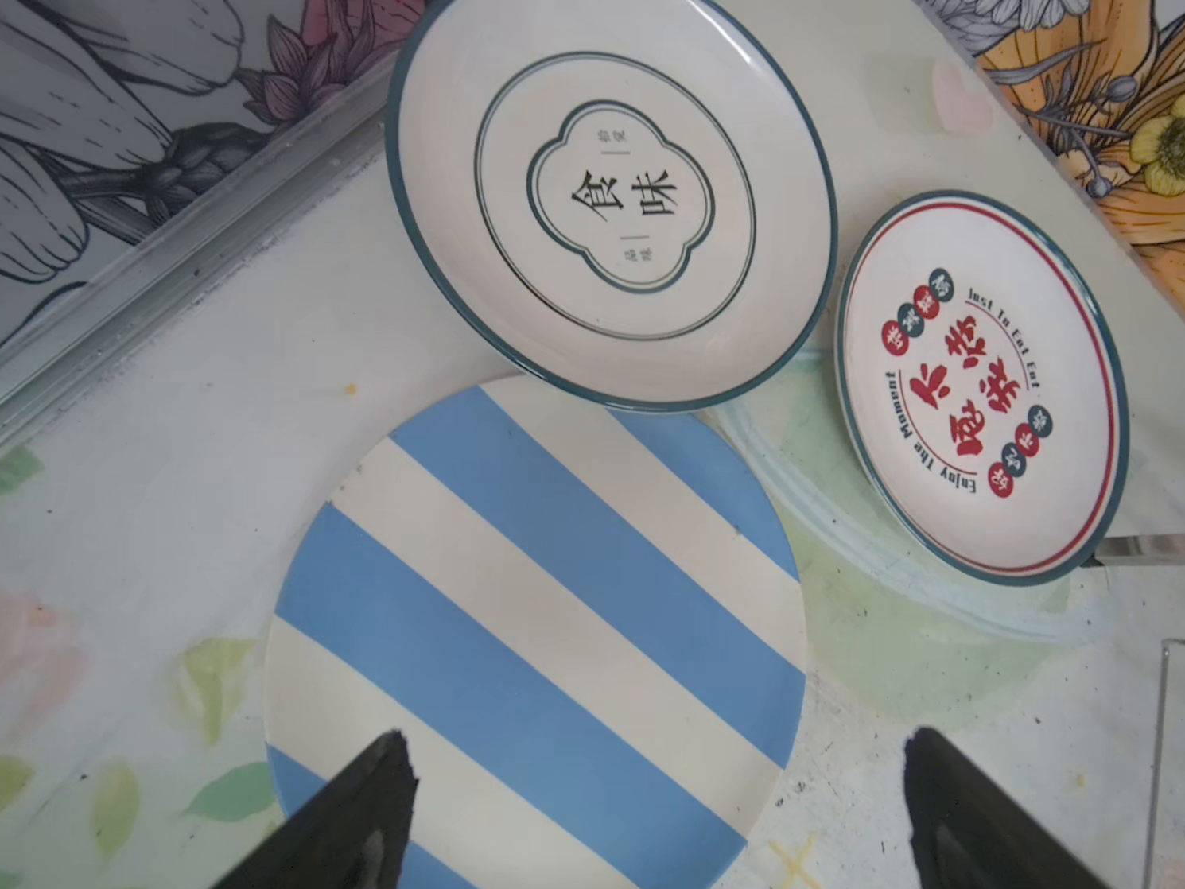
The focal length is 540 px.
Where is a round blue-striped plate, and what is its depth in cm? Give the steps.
Pixel: (540, 601)
Edge pixels: (266, 665), (804, 665)
Apparent size = 804 - 266 = 538 px
True size ≈ 20.0 cm
Distance = focal length * true size / apparent size = 540 * 20.0 / 538 = 20.1 cm
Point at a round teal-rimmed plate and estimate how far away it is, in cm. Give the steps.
Pixel: (609, 170)
Edge pixels: (398, 205), (834, 205)
Apparent size = 834 - 398 = 436 px
True size ≈ 19.5 cm
Distance = focal length * true size / apparent size = 540 * 19.5 / 436 = 24.2 cm
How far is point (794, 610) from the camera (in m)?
0.238
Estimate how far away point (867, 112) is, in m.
0.313
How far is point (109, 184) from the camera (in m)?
0.175
